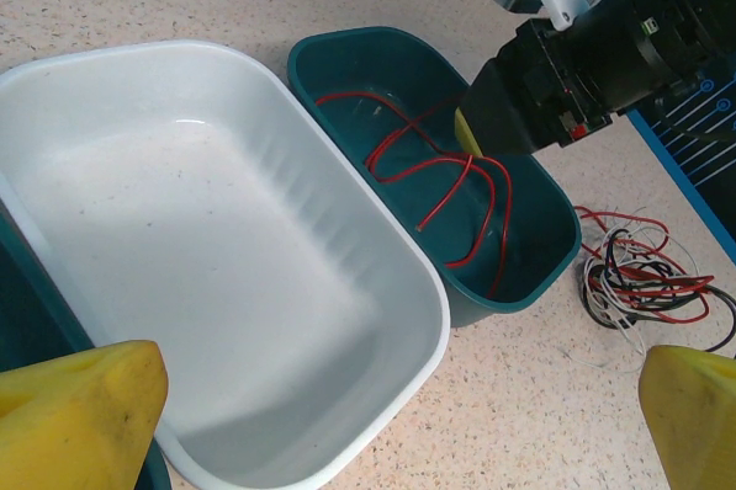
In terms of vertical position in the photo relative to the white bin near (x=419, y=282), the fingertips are further down.
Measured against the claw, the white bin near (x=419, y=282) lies right.
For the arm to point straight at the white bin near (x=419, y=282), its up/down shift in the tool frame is 4.0 in down.
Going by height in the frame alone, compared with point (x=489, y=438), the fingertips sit higher.
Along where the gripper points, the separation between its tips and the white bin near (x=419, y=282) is 6.4 in.
